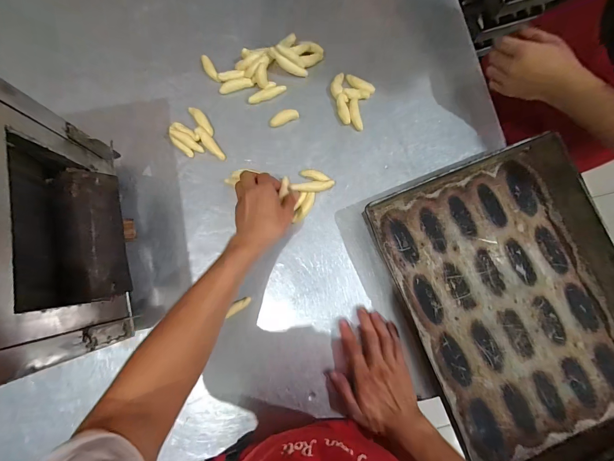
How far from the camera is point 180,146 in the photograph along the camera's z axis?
1.847 feet

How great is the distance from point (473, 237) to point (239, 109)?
502 mm

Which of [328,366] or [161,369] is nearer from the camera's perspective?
[161,369]

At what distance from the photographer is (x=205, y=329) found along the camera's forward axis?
0.369 m

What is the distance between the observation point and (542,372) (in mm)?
522

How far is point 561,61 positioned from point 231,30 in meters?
0.584

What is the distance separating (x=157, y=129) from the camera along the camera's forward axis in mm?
576

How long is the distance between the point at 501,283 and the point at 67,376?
0.786m

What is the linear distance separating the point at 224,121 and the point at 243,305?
1.142ft

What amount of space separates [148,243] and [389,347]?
46.6 centimetres

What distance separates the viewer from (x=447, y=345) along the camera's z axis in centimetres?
52.4

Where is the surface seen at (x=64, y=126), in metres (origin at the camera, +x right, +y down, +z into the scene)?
(-0.336, -0.144, 0.415)

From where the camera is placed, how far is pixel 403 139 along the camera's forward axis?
1.866 feet

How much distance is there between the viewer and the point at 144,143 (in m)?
0.573

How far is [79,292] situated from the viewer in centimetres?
40.6

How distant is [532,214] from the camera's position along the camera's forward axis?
0.550m

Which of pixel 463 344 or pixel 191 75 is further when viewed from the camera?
pixel 191 75

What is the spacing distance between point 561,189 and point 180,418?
2.555ft

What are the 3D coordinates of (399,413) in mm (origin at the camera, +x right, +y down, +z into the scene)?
(140, 278, 453)

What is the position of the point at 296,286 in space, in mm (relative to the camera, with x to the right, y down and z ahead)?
(-19, 101, 542)
